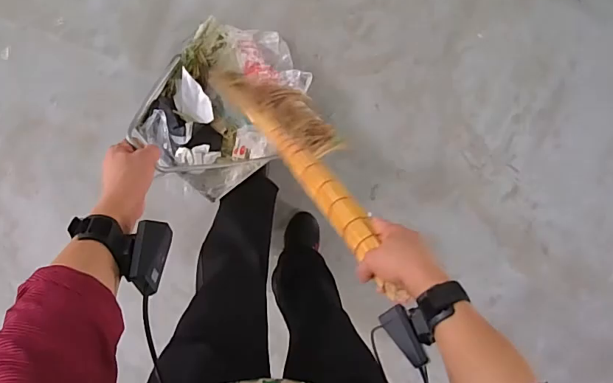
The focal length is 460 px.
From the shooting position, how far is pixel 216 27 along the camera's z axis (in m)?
0.989

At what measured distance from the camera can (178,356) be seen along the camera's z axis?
526mm

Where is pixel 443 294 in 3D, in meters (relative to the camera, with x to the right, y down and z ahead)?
(0.131, 0.097, 0.411)

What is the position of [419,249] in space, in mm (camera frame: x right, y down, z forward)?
(119, 60, 466)

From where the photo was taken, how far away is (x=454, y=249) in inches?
47.88

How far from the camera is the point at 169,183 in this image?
0.944 meters

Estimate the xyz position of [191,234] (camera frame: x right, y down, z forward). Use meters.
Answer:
(-0.271, 0.102, 1.047)

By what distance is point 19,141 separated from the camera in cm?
108.9

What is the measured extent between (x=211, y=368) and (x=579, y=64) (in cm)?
128.0

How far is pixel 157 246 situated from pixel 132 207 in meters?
0.063

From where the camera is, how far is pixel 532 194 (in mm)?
1197

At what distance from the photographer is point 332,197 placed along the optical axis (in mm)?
638

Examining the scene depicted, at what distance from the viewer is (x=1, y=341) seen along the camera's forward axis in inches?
10.21

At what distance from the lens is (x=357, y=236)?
56.8cm

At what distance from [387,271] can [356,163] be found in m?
0.698

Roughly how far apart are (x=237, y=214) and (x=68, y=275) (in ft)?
1.965
